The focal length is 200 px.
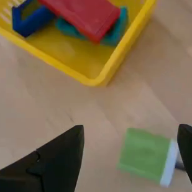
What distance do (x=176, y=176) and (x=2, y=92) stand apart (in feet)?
0.591

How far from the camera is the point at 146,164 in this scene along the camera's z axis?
13.2cm

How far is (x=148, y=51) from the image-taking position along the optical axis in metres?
0.187

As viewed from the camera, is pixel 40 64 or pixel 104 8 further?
pixel 40 64

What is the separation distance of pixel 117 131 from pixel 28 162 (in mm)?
115

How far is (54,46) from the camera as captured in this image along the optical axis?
20.9 centimetres

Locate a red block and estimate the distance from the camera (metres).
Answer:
(79,12), 0.170 metres

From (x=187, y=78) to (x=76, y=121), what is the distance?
10.7 cm

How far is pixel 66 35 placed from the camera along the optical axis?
0.686 ft

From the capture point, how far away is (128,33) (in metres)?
0.129

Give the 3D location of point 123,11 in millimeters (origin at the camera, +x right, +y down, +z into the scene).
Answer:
(25, -75, 179)

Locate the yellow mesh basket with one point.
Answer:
(102, 63)

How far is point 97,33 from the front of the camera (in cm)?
17.0

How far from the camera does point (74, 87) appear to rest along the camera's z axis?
0.195 meters

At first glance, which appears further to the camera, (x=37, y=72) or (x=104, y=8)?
(x=37, y=72)

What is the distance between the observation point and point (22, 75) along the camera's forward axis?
0.211 meters

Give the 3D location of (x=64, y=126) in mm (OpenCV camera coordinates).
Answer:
(-28, 28, 187)

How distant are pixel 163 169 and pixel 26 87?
147 millimetres

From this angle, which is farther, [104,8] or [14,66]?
[14,66]
